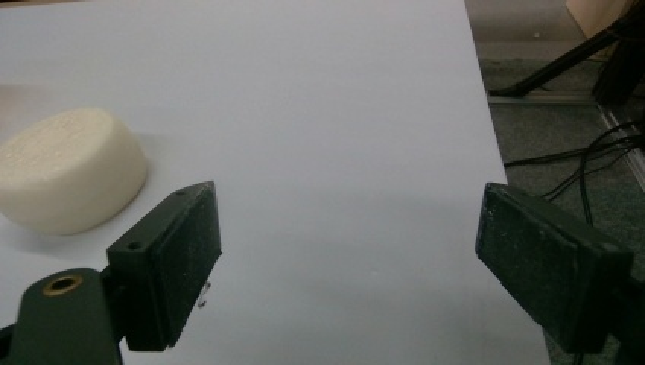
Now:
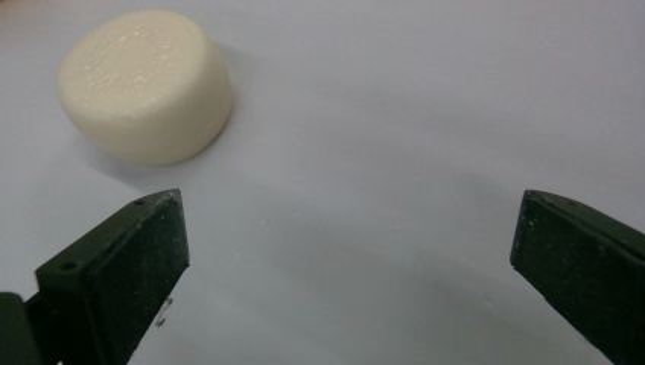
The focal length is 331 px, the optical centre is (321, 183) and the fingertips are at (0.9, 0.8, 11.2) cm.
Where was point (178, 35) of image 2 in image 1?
[90, 120]
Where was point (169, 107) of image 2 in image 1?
[79, 169]
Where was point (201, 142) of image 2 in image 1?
[116, 202]
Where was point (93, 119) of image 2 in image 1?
[8, 189]
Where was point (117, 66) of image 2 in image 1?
[36, 148]
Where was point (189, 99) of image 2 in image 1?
[97, 161]
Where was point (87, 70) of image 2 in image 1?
[8, 157]
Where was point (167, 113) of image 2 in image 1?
[77, 174]
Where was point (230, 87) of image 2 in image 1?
[144, 159]
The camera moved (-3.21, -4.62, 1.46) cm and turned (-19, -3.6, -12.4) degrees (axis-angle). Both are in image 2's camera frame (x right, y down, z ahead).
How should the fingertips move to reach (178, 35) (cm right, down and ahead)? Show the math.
In image 1: (90, 120)
Lens distortion: small
With the camera's turn undone = (90, 120) rotated by (19, 3.6, 12.4) degrees = (120, -55)
Parallax in y = -55 - 35 = -90 px
Pixels from centre = -55 - 183 = -238 px
Depth = (focal length · move down - pixels from centre · move ahead) / parallax = (331 · (-4.62) - (-238) · 1.46) / (-90) = (-1529.22 - (-347.48)) / (-90) = -1181.74 / (-90) = 13.1 cm
Right of the camera = (x - centre x) · depth / focal length = (178 - 321) · 13.1 / 331 = -5.7 cm
Down from the camera = (y - centre y) · depth / focal length = (35 - 183) · 13.1 / 331 = -5.9 cm
From the fingertips = (right, down, depth) - fingertips = (-5.7, -5.9, 13.1) - (0.9, 0.8, 11.2) = (-6.6, -6.7, 1.9) cm
Is that point where the fingertips would close? no
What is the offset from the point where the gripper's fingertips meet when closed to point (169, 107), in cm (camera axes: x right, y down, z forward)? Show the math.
In image 1: (79, 169)
Lens distortion: small
With the camera's turn undone = (79, 169) rotated by (19, 3.6, 12.4) degrees = (109, 3)
Parallax in y = 3 - 107 = -104 px
Pixels from centre = 3 - 183 = -180 px
Depth = (focal length · move down - pixels from centre · move ahead) / parallax = (331 · (-4.62) - (-180) · 1.46) / (-104) = (-1529.22 - (-262.8)) / (-104) = -1266.42 / (-104) = 12.2 cm
Right of the camera = (x - centre x) · depth / focal length = (169 - 321) · 12.2 / 331 = -5.6 cm
Down from the camera = (y - centre y) · depth / focal length = (107 - 183) · 12.2 / 331 = -2.8 cm
From the fingertips = (right, down, depth) - fingertips = (-5.6, -2.8, 12.2) - (0.9, 0.8, 11.2) = (-6.5, -3.6, 1.0) cm
Is that point where the fingertips would close? no
